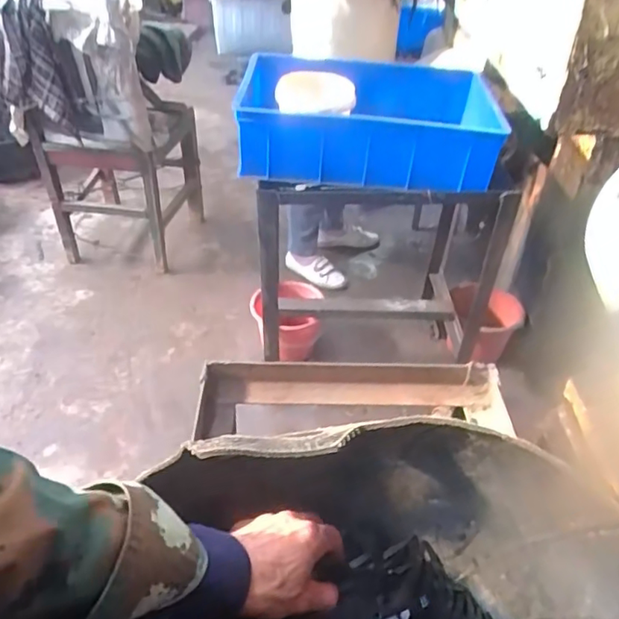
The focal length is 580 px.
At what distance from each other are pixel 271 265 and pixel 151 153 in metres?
0.61

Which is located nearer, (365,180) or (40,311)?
(365,180)

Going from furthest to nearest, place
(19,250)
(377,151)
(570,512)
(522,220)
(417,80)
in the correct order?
(19,250), (522,220), (417,80), (377,151), (570,512)

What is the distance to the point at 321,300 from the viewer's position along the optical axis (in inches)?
63.20

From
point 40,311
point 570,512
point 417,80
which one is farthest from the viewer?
point 40,311

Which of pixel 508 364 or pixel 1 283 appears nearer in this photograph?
pixel 508 364

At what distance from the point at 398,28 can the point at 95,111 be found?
889mm

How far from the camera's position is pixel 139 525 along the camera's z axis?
1.188ft

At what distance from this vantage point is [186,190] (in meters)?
2.21

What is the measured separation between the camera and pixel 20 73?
5.290ft

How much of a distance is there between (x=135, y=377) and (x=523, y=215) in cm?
122.4

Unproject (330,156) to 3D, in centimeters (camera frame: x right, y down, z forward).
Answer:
(4.1, -29.4, 111.8)

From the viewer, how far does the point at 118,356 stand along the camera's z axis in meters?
1.79

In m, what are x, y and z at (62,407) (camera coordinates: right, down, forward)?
(-0.692, 0.274, 1.623)

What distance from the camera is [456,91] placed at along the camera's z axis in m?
1.37

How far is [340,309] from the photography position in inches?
63.16

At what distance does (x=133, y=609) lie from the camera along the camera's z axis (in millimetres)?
346

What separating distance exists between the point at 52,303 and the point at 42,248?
391mm

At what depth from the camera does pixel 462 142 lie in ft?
3.57

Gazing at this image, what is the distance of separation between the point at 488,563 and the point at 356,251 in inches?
70.79

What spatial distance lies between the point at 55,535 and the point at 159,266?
1.86 metres

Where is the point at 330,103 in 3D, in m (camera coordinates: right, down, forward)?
(0.045, -0.450, 1.267)
